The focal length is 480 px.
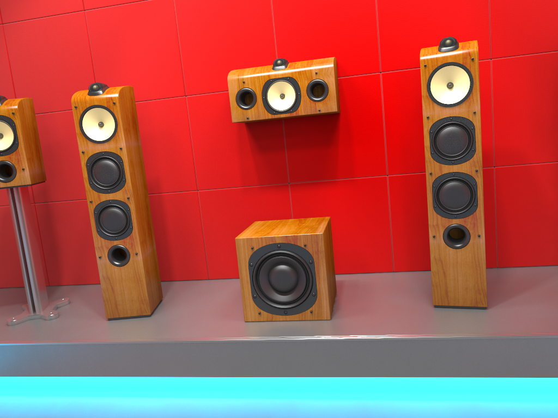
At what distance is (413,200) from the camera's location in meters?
2.40

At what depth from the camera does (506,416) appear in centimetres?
162

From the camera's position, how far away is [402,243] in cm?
245

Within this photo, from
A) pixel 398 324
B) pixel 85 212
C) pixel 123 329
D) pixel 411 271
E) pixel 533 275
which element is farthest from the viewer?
pixel 85 212

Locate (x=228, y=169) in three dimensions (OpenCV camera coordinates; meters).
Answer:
(-0.27, -0.21, 2.55)

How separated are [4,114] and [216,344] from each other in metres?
1.39

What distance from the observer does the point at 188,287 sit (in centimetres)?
258

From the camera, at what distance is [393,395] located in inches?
71.2

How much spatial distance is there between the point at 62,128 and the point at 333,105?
1538 mm

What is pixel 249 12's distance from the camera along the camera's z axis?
2395 mm

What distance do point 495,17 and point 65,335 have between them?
93.3 inches

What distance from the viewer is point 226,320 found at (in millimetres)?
2047

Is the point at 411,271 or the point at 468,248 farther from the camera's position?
the point at 411,271

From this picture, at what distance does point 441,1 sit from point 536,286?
135 centimetres

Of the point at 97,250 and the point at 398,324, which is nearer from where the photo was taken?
the point at 398,324

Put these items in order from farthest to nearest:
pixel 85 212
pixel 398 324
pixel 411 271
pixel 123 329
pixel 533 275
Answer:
pixel 85 212, pixel 411 271, pixel 533 275, pixel 123 329, pixel 398 324

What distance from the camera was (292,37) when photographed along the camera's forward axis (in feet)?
7.80

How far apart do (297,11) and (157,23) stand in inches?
28.7

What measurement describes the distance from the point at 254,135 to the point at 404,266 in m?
1.02

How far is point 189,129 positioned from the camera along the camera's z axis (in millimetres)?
2554

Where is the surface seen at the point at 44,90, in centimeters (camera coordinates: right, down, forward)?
(-130, -65, 267)

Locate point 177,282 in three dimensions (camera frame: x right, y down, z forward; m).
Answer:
(-0.56, 0.41, 2.68)
